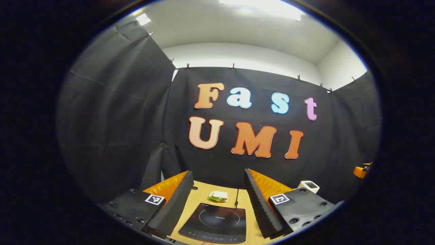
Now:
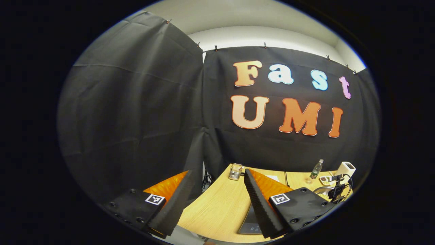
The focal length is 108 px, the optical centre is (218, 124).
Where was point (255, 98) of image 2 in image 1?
[210, 121]
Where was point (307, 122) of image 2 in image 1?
[260, 145]
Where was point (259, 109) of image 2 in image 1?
[213, 131]
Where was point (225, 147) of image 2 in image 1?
[181, 163]
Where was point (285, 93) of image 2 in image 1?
[241, 116]
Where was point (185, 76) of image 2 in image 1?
[150, 94]
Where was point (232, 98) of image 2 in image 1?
[191, 118]
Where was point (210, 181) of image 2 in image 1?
hidden
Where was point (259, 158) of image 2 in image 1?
[212, 176]
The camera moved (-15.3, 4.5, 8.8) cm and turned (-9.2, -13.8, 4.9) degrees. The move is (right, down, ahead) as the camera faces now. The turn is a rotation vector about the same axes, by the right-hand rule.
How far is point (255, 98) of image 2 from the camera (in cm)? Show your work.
Same point in image 1: (210, 121)
Lens distortion: too large to triangulate
Depth ≈ 85.2 cm
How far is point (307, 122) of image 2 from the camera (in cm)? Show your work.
Same point in image 1: (260, 145)
Lens distortion: too large to triangulate
Depth ≈ 66.8 cm
